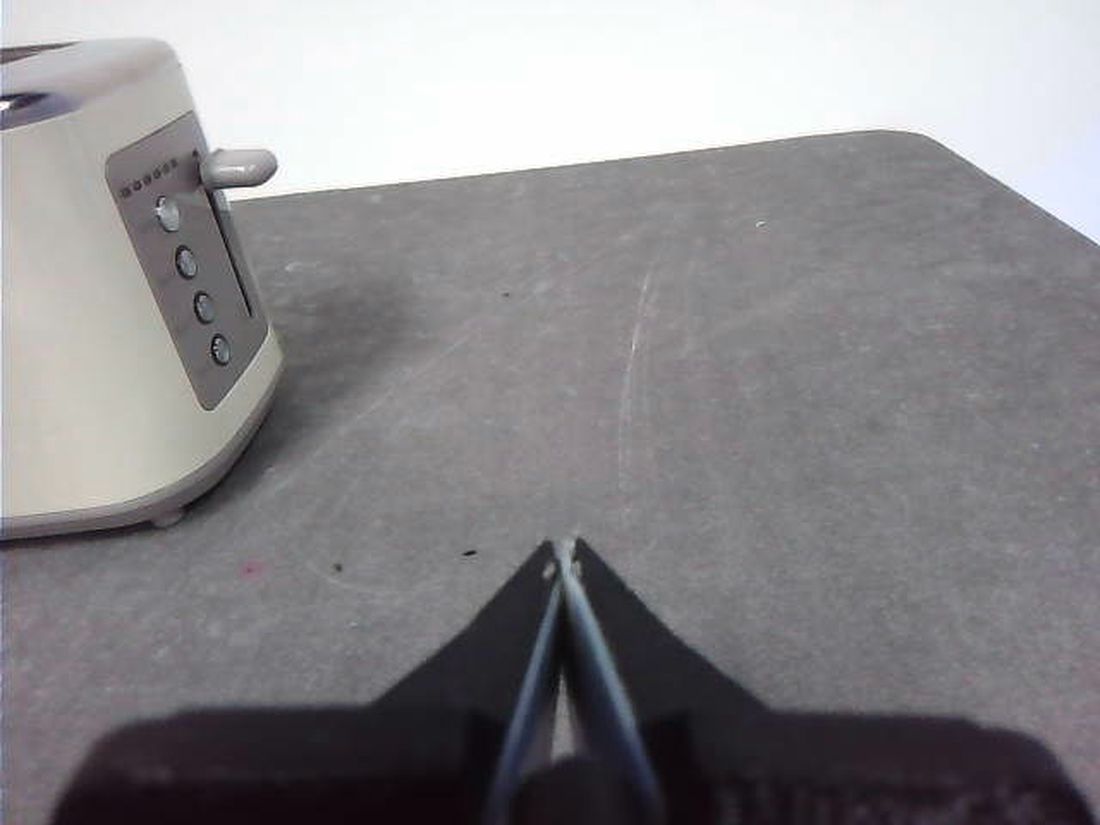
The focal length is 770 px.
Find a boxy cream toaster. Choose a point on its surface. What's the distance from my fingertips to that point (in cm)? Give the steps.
Where the fingertips would meet: pixel (570, 596), depth ≈ 12.3 cm
Boxy cream toaster: pixel (143, 356), depth ≈ 30.4 cm
Ahead = object depth - fingertip depth = 30.4 - 12.3 = 18.1 cm
Right of the fingertips ≈ -16.5 cm
Down from the fingertips ≈ -5.1 cm
Straight-line distance = sqrt(ahead^2 + right^2 + down^2) = sqrt(18.1^2 + (-16.5)^2 + (-5.1)^2) = 25.0 cm
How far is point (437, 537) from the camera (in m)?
0.318
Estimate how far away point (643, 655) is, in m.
0.090
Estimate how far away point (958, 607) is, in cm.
26.2
